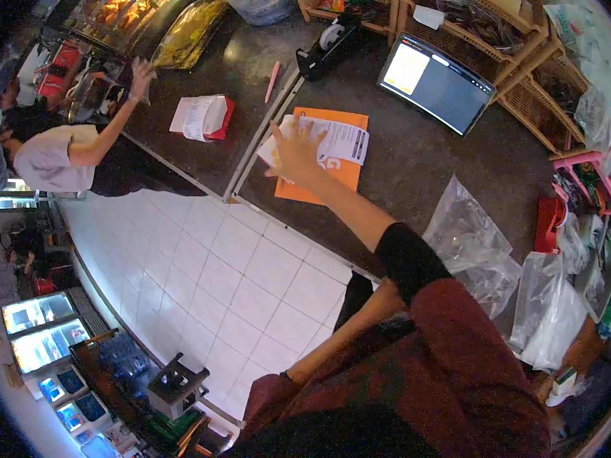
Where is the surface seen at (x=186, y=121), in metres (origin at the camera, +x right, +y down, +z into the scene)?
(-0.329, -0.290, 0.532)

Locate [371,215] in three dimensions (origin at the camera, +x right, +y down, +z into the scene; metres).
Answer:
(0.098, -0.020, 0.336)

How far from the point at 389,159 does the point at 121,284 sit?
276.4 centimetres

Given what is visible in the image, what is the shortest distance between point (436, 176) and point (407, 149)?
0.093 meters

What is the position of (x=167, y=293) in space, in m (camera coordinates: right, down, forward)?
(-1.209, 0.564, 1.731)

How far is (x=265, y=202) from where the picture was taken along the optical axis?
56.4 cm

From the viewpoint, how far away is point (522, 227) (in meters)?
0.417

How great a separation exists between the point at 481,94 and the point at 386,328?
1.750 feet

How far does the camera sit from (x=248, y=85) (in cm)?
56.5

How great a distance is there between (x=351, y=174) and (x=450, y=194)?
23.5 cm

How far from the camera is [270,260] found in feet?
4.844

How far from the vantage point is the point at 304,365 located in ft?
1.166

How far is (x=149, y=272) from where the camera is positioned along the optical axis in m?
1.780

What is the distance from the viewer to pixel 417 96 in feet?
1.454

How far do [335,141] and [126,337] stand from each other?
9.885ft

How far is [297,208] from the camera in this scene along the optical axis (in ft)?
1.777

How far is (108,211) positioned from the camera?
5.827 ft

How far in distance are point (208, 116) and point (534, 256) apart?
96.4cm
